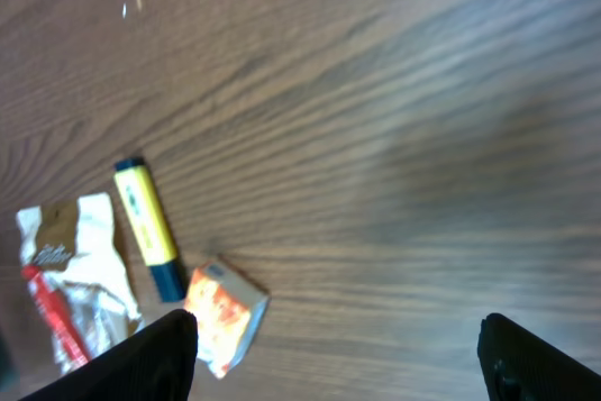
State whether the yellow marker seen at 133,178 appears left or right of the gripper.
Left!
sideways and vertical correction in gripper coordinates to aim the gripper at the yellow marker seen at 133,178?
Go 153 mm left and 26 mm down.
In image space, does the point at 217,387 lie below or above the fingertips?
The point at 217,387 appears below the fingertips in the image.
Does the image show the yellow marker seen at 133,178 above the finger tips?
Yes.
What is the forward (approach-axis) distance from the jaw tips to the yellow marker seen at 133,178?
Close to 175 mm.
